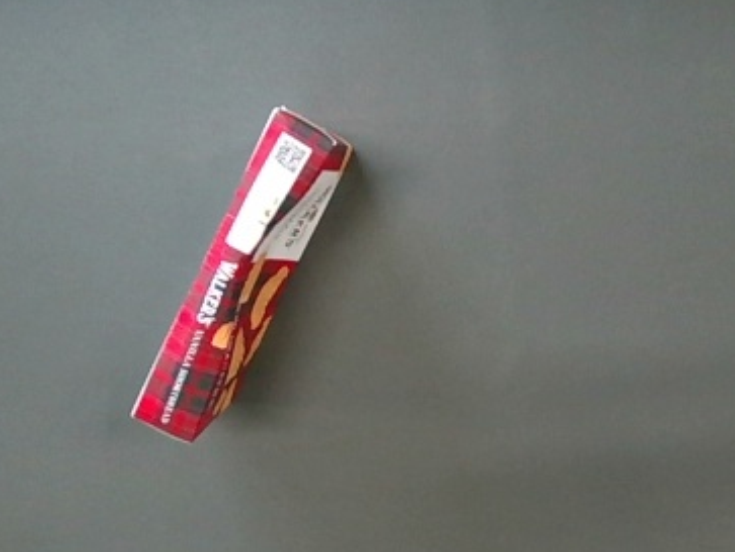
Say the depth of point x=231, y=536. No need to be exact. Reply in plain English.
Around 587 millimetres.

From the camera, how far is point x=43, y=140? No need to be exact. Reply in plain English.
That's 571 millimetres.

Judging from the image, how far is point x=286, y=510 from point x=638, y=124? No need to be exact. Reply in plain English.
About 376 millimetres apart.

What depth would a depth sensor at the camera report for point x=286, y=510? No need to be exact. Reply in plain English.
Looks like 582 millimetres.

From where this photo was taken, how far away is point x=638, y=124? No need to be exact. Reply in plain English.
Estimated at 531 millimetres.

